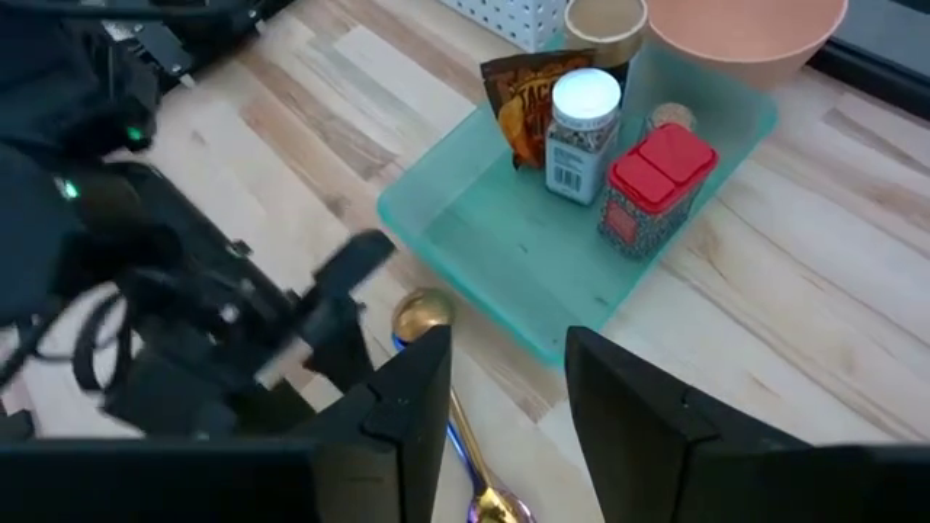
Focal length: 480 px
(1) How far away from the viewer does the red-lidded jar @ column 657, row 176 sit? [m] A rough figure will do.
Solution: 0.31 metres
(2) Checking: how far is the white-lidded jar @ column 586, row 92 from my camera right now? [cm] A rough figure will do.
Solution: 32 centimetres
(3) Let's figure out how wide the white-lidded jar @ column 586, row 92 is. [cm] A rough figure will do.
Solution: 5 centimetres
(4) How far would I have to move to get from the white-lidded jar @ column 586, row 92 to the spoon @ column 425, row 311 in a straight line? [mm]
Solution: 199 millimetres
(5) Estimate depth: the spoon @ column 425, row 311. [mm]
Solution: 377 millimetres
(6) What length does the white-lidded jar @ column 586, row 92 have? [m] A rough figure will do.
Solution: 0.10 metres
